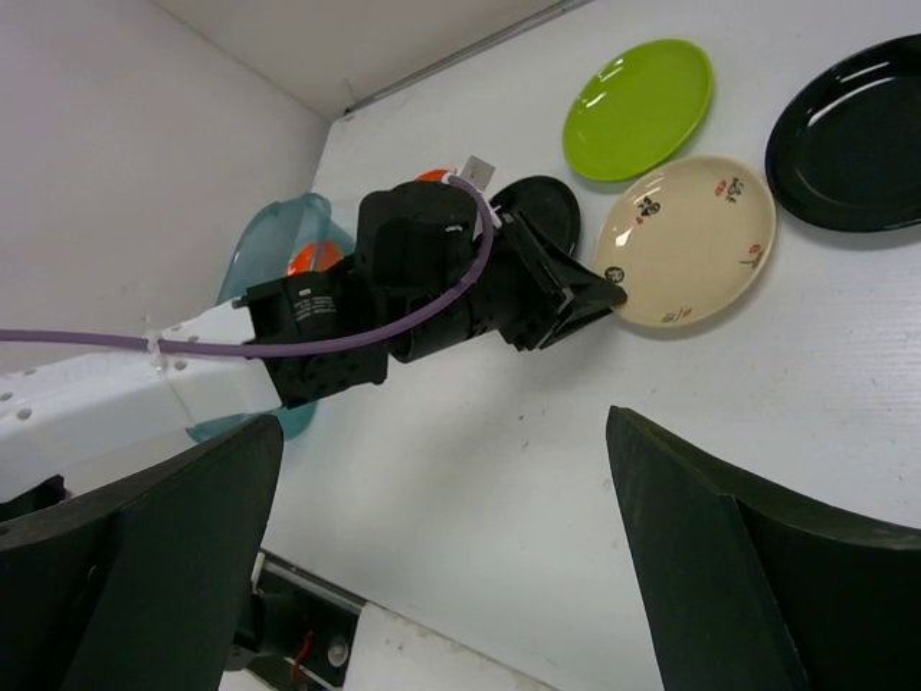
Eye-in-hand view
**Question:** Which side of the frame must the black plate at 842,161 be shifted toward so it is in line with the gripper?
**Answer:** Left

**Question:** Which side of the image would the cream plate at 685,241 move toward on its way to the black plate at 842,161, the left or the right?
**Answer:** Right

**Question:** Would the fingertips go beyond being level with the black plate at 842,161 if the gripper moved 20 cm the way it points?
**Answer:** No

